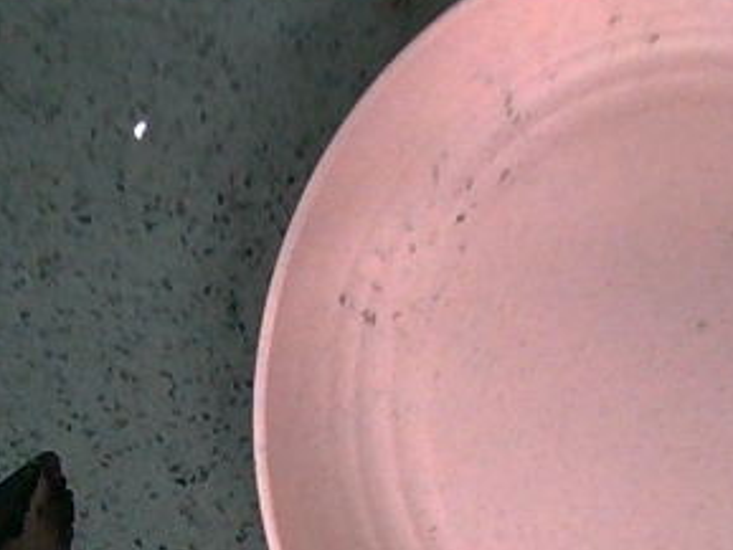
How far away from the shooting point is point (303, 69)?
244 millimetres

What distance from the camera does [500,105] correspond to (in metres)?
0.24

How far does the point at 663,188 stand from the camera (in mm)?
243

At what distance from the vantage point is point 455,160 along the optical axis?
0.784ft

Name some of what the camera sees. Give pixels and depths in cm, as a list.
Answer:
- pink plate (726, 394): 23.9 cm

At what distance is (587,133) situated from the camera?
9.59 inches

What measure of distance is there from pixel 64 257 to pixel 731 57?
0.542 feet

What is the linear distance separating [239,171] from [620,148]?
9.1cm

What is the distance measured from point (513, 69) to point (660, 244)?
5.5 centimetres

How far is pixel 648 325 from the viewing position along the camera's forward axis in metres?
0.24

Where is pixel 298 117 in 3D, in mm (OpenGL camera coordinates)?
(-16, 38, -243)

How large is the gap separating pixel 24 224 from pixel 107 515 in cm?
7.0

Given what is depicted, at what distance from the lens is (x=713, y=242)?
0.796 ft

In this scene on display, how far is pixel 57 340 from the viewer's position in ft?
0.77

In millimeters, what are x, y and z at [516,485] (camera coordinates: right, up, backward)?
(35, -49, -236)
